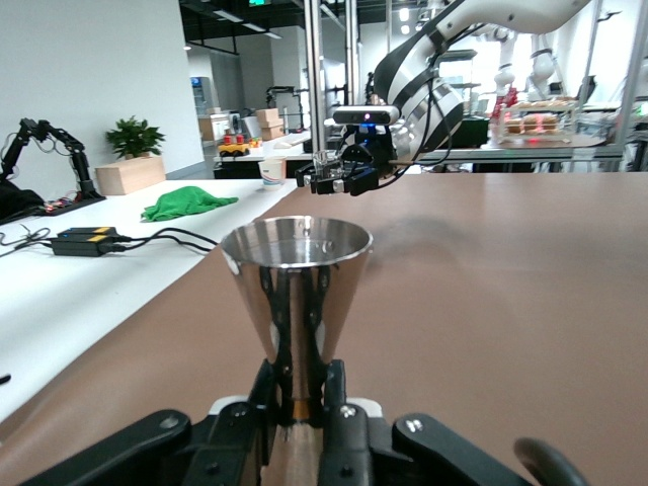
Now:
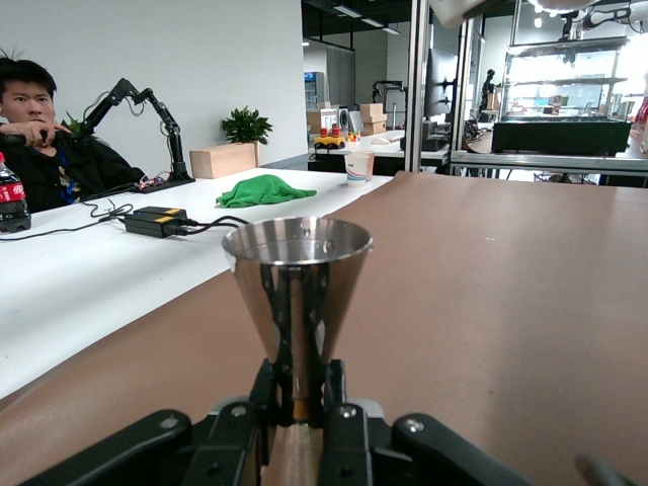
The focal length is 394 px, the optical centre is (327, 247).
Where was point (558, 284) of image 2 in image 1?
[455, 251]
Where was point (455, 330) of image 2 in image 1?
[389, 294]
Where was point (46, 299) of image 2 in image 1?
out of view
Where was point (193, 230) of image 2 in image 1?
[131, 245]
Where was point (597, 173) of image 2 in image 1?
[470, 162]
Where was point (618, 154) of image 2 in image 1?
[482, 146]
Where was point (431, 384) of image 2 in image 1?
[382, 332]
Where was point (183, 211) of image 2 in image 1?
[113, 228]
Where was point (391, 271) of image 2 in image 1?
hidden
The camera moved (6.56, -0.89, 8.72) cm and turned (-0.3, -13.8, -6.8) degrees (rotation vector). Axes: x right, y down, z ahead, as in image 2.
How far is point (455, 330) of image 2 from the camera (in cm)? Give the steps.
Same point in image 1: (389, 294)
Lens distortion: small
Without the rotation = (389, 294) rotated by (0.3, 13.8, 6.8) degrees = (485, 308)
Shift in x = 485 - 455 = 30 px
Pixels from centre = 485 - 327 = 158 px
Depth = (focal length * move right - pixels from centre * move ahead) / shift = (394 * 6.56 - 158 * 8.72) / 30 = (2584.64 - 1377.76) / 30 = 1206.88 / 30 = 40.2 cm
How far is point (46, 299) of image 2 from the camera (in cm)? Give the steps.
Same point in image 1: out of view, so can't triangulate
Estimated depth: about 51.0 cm
